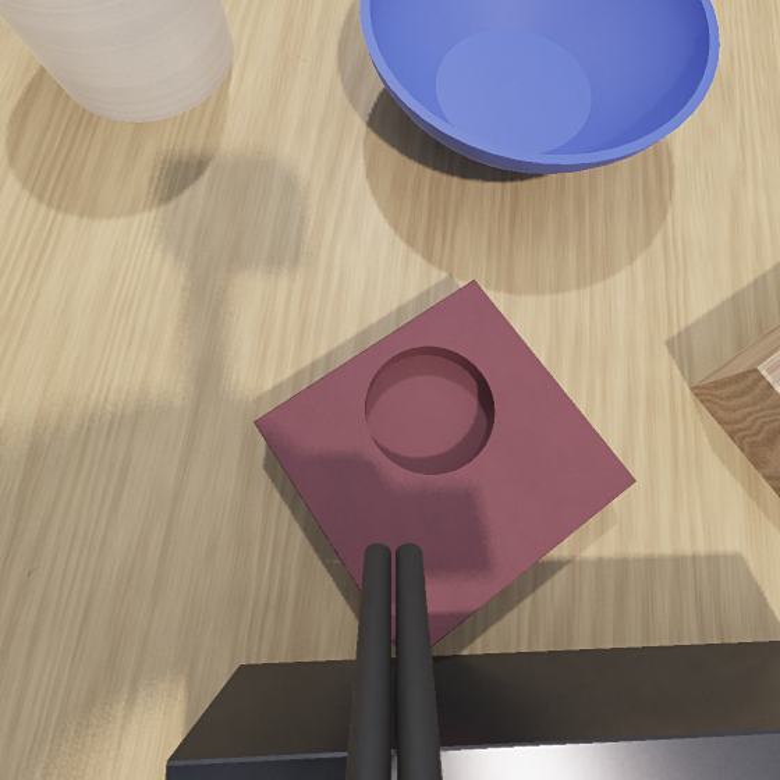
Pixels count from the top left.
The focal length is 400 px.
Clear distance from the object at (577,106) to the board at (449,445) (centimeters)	3.7
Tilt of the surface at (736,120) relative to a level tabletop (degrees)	0
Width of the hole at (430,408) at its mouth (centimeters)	4.1
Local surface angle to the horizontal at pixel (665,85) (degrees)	49
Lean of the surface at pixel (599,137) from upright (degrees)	52
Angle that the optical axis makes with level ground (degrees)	77
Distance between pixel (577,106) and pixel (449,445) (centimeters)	15.2
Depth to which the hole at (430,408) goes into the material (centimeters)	0.9
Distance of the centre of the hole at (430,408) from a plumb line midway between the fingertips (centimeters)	4.6
